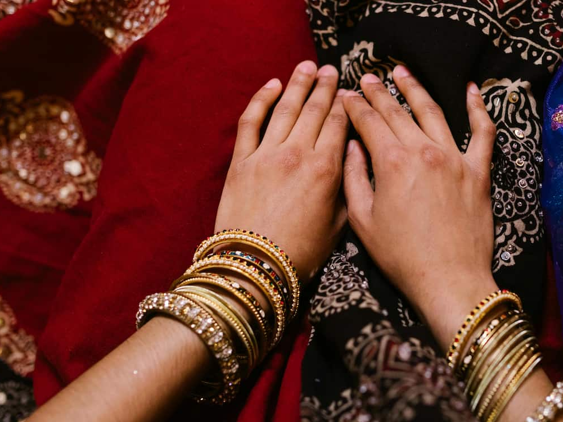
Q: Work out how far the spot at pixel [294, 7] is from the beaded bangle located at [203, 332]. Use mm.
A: 271 millimetres
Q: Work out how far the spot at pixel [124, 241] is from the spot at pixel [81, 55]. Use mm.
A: 156 millimetres
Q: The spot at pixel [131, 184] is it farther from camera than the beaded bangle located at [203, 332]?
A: Yep
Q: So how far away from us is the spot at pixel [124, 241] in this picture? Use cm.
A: 46.9 centimetres
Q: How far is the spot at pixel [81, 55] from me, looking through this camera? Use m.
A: 0.520 metres
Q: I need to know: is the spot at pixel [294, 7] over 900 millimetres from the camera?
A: Nope
